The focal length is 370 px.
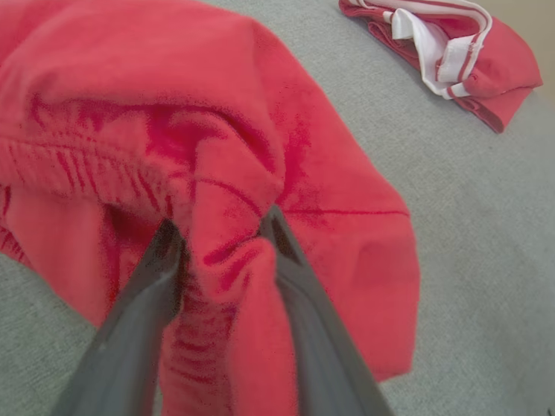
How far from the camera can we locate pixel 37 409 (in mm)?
113

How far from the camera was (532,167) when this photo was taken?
1.158ft

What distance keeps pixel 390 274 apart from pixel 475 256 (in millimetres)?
160

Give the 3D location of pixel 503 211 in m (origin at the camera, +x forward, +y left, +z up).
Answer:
(0.296, -0.168, -0.003)

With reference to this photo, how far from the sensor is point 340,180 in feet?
0.401

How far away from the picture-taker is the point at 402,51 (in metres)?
0.352

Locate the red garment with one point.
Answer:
(97, 114)

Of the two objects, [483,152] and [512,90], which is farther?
[512,90]

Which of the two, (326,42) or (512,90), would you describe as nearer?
(326,42)

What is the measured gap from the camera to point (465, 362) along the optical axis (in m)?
0.210

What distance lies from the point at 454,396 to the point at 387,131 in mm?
178

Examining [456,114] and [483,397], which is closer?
[483,397]

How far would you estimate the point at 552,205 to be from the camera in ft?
1.101

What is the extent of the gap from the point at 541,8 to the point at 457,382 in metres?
1.135

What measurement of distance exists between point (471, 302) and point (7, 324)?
24.5cm

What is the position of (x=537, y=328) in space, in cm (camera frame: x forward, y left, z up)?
(25.1, -16.3, -7.6)

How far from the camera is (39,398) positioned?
0.376 ft

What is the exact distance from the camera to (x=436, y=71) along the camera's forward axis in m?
0.315
